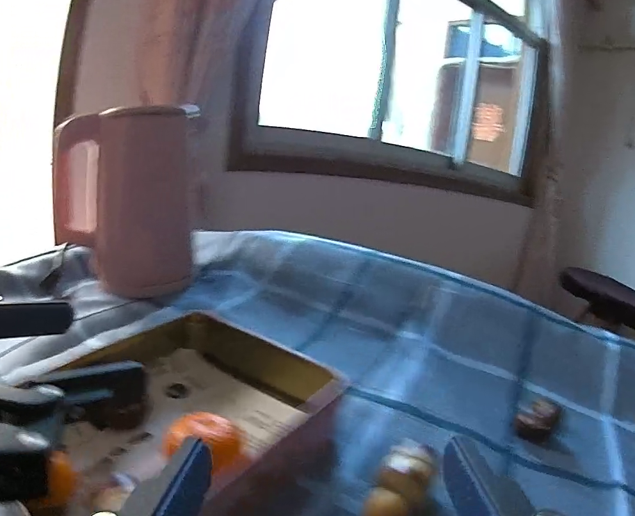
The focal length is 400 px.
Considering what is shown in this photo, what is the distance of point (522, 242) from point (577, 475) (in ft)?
7.590

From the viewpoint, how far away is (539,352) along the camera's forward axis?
35.1 cm

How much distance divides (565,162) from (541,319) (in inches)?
91.48

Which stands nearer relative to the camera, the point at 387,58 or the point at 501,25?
the point at 387,58

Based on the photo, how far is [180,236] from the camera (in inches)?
18.14

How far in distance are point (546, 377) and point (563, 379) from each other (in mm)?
20

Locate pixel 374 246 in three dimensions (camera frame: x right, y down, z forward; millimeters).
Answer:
(234, -52, 1628)

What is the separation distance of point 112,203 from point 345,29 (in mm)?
1320

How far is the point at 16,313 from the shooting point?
15.0 centimetres

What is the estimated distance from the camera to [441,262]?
1.887 metres

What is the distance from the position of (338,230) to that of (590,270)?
1.792m

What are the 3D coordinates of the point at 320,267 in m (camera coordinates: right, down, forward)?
(0.003, 0.011, 0.475)

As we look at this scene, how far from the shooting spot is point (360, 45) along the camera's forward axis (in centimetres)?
142.2

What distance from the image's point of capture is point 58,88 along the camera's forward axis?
865 mm

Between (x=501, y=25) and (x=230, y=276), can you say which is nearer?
(x=230, y=276)

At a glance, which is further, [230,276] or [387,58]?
[387,58]

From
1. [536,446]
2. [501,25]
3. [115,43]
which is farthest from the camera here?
[501,25]

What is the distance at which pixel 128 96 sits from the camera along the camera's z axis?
981 mm

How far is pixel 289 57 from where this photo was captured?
4.229 ft

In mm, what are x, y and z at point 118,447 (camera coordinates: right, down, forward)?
(-130, 115, 206)

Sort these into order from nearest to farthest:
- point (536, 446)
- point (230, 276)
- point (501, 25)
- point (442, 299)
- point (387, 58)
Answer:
1. point (536, 446)
2. point (442, 299)
3. point (230, 276)
4. point (387, 58)
5. point (501, 25)

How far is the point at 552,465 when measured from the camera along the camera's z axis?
0.745 feet

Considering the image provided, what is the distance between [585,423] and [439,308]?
19.8 cm
